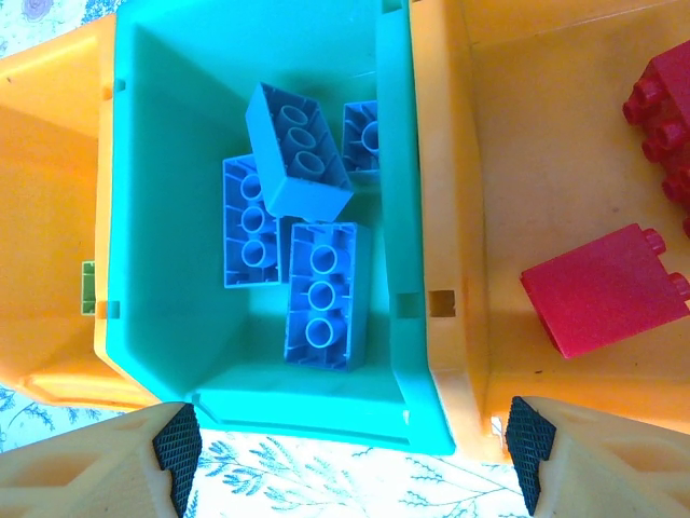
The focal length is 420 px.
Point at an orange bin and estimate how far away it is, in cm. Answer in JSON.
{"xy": [56, 85], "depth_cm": 20.6}
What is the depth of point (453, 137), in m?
0.112
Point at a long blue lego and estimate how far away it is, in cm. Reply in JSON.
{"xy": [305, 182], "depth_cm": 16.0}
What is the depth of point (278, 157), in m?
0.162
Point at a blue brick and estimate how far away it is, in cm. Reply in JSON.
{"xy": [257, 245], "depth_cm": 20.2}
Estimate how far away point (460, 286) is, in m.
0.108
